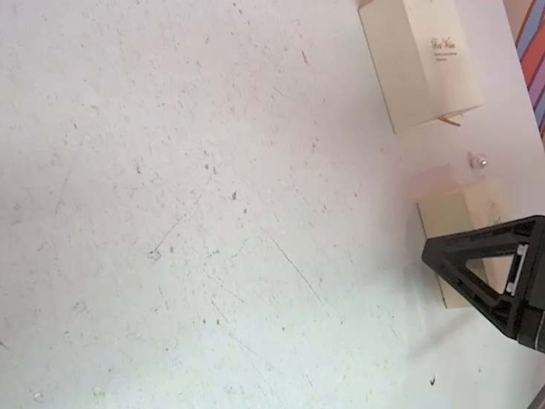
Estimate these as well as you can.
Prompt: Camera-to-spot at (x=307, y=37) range? Give it in mm. Digits only.
Response: 322

Prompt: Camera-to-spot at (x=16, y=72) range? Give it in mm. Digits only.
Response: 188

Prompt: Camera-to-spot at (x=171, y=391) range? Give it in mm. Digits only.
Response: 205

